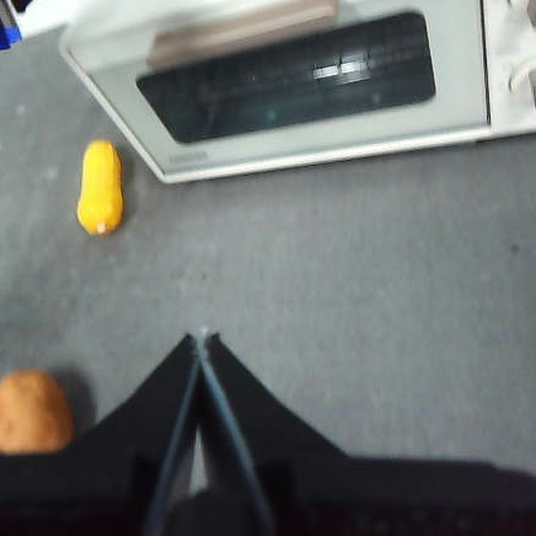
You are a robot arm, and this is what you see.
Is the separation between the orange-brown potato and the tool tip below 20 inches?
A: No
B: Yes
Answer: B
